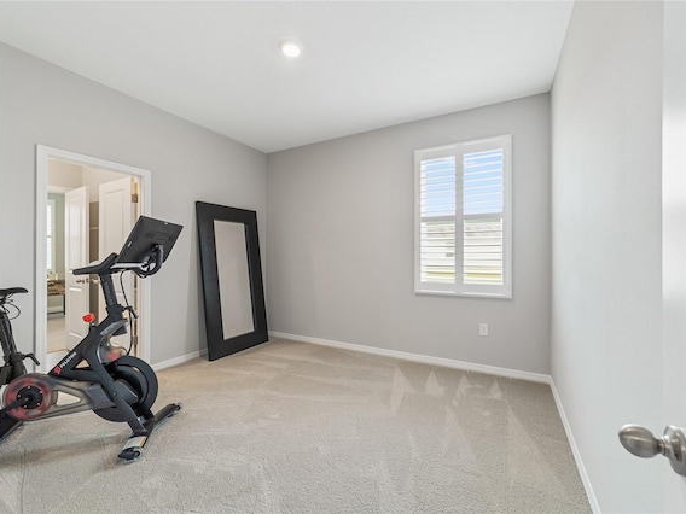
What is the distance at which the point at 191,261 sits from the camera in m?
3.75

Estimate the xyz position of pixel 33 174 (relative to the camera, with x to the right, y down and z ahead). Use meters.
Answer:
(-2.41, -0.65, 2.54)

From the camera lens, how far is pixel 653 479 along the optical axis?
0.87 meters

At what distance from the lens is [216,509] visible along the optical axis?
156cm

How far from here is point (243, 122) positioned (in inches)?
145

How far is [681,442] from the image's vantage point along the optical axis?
1.50ft

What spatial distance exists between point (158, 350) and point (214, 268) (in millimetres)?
1057

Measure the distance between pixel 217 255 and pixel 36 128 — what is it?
1.96 metres

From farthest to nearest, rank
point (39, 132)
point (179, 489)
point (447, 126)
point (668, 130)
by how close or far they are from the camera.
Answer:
1. point (447, 126)
2. point (39, 132)
3. point (179, 489)
4. point (668, 130)

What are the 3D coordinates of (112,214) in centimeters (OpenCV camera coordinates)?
(-260, -49, 366)

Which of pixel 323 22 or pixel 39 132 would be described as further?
pixel 39 132

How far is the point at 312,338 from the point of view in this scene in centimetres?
439

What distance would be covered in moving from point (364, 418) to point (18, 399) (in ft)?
7.14

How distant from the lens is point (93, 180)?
4.67m

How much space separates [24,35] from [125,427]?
2867 millimetres

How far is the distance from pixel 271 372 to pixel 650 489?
2.97 metres

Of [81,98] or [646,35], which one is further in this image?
[81,98]

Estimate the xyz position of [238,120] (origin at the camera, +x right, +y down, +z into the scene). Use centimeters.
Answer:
(-118, -155, 363)

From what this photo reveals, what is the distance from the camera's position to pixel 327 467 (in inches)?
72.8

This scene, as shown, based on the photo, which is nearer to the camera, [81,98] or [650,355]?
[650,355]

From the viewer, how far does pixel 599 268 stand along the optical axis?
54.2 inches

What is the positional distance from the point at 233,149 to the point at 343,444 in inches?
147

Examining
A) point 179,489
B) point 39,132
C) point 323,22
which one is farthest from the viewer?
point 39,132
